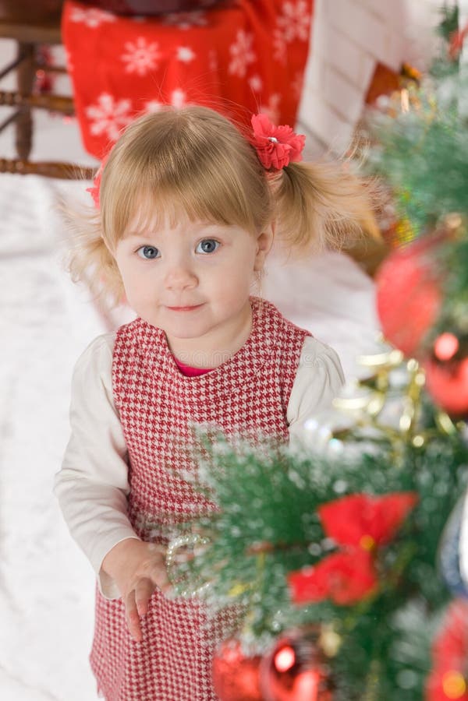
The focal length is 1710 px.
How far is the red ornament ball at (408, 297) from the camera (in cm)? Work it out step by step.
Edge pixels: (410, 243), (410, 357)
Physical span: about 6.6 cm
Span in the image = 357 - 243 = 114 px
Distance = focal length * physical span / span in the image = 1710 * 6.6 / 114 = 99.0 cm
